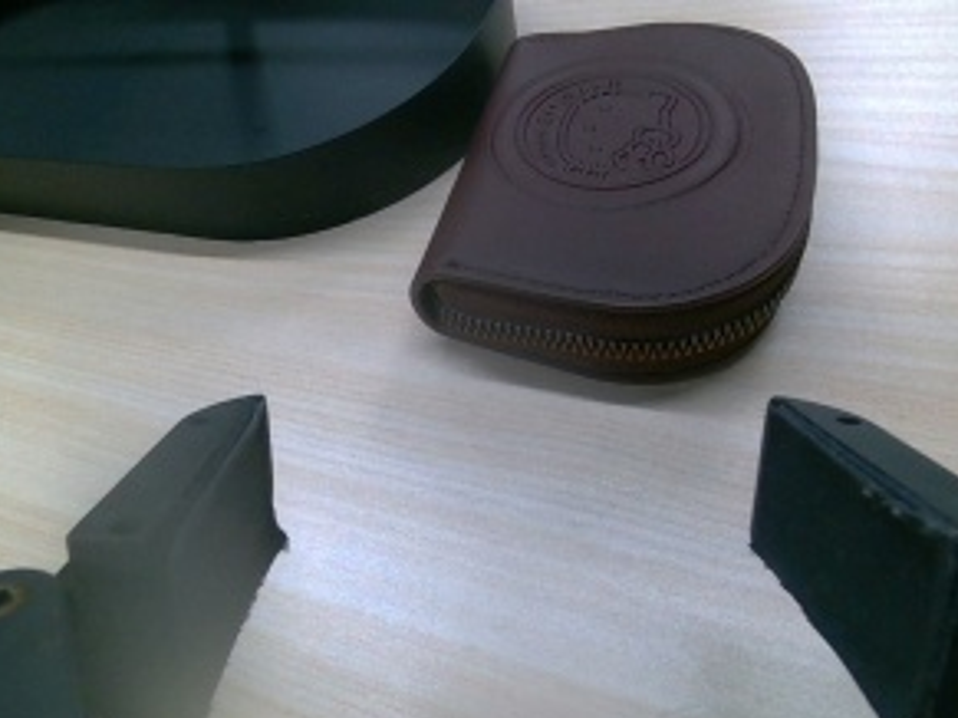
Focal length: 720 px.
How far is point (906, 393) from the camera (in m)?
0.155
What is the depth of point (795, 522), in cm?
9.0
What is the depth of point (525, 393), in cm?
17.3
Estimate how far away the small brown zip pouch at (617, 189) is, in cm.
17.3
